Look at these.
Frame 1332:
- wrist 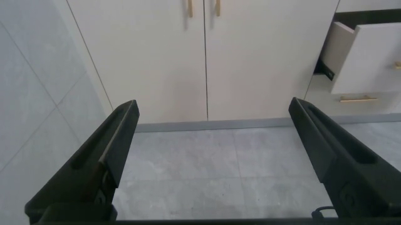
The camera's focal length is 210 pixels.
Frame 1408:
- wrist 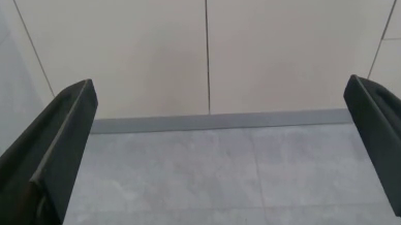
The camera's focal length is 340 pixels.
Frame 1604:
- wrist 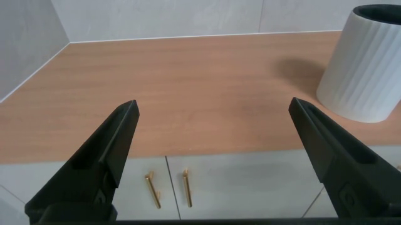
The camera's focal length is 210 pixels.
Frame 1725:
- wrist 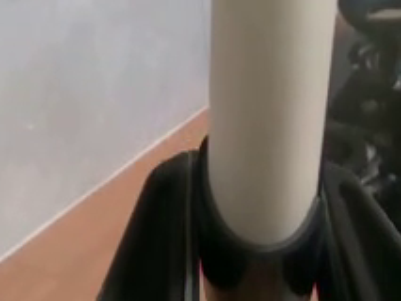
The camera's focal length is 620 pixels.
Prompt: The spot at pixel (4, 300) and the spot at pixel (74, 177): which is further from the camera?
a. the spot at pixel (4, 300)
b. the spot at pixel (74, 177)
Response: b

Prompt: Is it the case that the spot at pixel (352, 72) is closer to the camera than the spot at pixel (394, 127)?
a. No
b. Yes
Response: a

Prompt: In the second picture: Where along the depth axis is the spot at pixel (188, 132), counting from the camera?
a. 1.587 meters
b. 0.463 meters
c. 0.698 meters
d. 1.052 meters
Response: d

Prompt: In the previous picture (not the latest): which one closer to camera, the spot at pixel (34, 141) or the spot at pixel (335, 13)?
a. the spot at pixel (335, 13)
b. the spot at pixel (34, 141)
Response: b

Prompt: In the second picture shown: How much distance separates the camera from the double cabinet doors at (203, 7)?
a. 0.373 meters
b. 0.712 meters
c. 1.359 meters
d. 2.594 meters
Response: b

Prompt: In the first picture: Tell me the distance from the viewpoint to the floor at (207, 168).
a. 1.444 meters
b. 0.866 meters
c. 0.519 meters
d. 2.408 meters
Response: b

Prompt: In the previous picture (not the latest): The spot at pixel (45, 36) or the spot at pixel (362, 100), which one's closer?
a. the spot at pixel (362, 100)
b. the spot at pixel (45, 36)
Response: a

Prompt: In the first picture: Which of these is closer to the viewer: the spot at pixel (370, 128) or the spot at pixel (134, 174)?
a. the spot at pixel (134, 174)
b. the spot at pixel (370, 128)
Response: a

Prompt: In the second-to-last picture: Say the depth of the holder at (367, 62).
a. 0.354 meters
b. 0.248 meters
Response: a

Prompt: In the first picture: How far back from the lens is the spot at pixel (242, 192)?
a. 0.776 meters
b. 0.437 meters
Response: a

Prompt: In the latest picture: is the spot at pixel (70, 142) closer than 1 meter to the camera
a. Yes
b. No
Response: a

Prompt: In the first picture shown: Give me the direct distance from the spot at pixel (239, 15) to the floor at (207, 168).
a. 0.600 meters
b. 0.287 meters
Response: a

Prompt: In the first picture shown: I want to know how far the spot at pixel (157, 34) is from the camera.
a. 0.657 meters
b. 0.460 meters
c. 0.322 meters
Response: a

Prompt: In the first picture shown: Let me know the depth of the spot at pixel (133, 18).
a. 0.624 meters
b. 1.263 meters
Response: a

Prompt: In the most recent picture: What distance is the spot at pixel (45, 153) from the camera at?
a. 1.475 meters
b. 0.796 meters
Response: b

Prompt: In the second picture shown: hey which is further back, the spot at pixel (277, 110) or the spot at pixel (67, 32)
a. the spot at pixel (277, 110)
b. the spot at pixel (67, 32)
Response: a

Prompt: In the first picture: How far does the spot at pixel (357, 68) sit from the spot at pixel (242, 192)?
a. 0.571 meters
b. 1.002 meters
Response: a

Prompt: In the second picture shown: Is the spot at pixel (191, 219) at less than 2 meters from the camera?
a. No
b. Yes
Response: b

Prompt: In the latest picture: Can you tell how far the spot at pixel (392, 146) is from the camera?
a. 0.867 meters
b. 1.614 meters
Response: a

